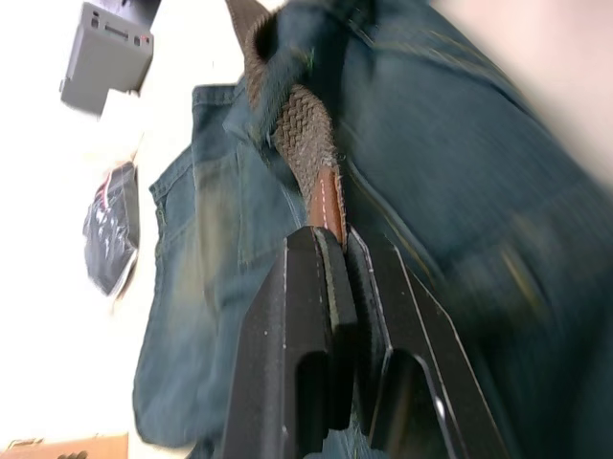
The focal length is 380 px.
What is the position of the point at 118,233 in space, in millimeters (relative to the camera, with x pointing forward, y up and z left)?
(492, -7, 245)

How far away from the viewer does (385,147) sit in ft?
0.474

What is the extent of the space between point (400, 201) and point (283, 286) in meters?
0.079

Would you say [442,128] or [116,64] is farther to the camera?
[116,64]

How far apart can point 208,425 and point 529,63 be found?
24.9 cm

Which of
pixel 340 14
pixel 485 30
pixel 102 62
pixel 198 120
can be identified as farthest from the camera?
pixel 102 62

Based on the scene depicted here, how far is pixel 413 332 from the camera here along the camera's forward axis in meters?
0.060

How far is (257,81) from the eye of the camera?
6.36 inches

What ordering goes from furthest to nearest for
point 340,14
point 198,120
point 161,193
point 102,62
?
point 102,62
point 161,193
point 198,120
point 340,14

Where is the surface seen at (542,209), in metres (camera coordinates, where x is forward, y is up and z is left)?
(0.094, 0.005, -0.061)

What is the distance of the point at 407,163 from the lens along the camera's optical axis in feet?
0.442

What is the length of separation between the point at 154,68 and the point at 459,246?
0.657 metres

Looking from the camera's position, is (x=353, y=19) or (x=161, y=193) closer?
(x=353, y=19)

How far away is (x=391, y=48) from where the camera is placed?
6.18 inches

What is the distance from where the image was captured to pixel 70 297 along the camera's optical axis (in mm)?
550

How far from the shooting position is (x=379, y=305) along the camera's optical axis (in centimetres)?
6.3

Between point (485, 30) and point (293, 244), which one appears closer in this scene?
point (293, 244)

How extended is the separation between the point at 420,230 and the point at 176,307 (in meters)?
0.260

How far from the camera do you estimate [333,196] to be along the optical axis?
3.92 inches

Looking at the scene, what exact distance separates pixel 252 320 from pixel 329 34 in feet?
0.474

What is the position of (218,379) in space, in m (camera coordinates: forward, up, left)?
(0.226, -0.091, 0.052)

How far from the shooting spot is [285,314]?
0.199ft

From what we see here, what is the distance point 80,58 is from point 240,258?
23.48 inches
